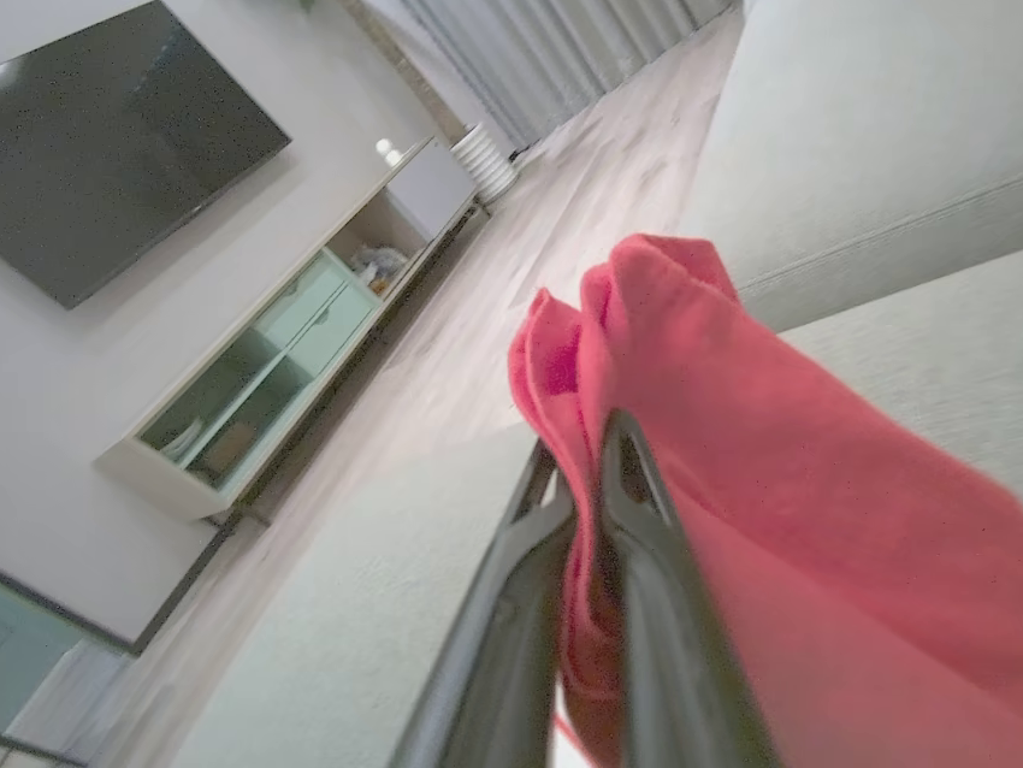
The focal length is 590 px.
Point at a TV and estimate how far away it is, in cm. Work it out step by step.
Location: (77, 143)
Edges: (12, 59), (153, 246)
Apparent size = √((153 − 12)² + (246 − 59)²) = 234 px
Physical size ≈ 73.8 cm
Depth = focal length × physical size / apparent size = 590 × 73.8 / 234 = 186.1 cm
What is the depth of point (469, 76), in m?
3.72
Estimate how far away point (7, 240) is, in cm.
176.9
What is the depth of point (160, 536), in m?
1.96
